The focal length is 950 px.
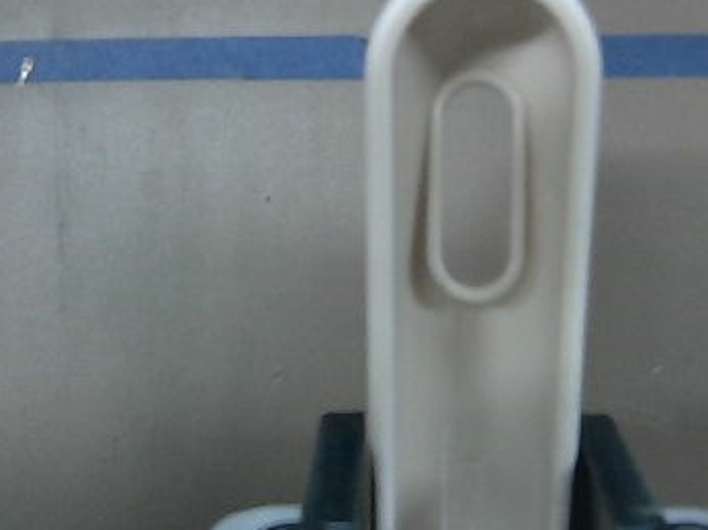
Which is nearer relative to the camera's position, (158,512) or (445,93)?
(445,93)

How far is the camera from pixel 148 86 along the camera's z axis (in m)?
0.223

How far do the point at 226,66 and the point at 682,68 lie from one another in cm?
10.4

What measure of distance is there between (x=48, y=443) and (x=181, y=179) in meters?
0.069

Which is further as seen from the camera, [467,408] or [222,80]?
[222,80]

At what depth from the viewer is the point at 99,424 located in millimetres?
224

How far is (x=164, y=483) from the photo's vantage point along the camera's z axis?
22.3 centimetres

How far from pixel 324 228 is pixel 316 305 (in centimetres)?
1.8

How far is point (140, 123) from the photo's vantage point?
22.3cm

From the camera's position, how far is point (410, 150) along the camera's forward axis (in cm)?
15.3

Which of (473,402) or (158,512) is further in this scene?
(158,512)

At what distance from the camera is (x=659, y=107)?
21.1 cm

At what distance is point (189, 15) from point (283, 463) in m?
0.106

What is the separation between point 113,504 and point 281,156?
90 mm

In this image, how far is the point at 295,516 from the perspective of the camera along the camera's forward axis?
0.118m

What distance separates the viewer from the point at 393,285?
0.496ft

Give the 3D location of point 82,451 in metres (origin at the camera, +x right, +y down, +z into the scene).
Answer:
(-0.063, 0.043, 0.225)

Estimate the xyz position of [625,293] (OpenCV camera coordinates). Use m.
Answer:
(0.061, 0.006, 0.211)

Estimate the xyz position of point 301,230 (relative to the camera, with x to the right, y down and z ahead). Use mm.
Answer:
(-12, -8, 219)

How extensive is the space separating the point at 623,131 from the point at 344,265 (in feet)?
0.230

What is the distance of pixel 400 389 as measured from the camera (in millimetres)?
152
